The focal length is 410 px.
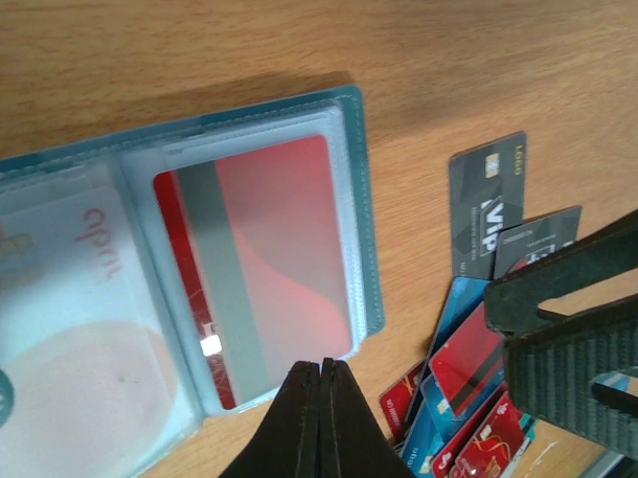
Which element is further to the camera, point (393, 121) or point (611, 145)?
point (611, 145)

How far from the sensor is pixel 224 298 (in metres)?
0.13

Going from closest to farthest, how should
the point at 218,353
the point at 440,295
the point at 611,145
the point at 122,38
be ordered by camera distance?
the point at 122,38 → the point at 218,353 → the point at 440,295 → the point at 611,145

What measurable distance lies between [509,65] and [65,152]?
18.3 centimetres

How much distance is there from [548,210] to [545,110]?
0.06 metres

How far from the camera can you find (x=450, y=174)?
186 millimetres

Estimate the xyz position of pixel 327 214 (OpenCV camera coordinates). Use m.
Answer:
(0.003, -0.008, 0.137)

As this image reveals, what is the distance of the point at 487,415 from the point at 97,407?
0.22m

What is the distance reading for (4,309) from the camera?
0.311 feet

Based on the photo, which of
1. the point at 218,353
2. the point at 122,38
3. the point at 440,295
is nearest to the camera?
the point at 122,38

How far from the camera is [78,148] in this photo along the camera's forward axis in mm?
107

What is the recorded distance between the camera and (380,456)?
0.06 m

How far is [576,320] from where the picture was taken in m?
0.08

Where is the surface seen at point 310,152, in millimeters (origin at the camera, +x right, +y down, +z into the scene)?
(-3, -27, 127)

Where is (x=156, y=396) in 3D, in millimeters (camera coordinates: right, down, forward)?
(-48, 47, 120)

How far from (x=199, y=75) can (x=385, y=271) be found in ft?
0.36

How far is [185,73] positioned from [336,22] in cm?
5.5

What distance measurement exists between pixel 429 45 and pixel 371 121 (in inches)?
1.55

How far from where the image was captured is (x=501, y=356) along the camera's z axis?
0.805ft

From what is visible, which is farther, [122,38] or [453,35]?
[453,35]

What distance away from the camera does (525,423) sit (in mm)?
298

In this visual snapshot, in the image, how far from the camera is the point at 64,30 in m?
0.10

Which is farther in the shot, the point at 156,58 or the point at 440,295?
the point at 440,295
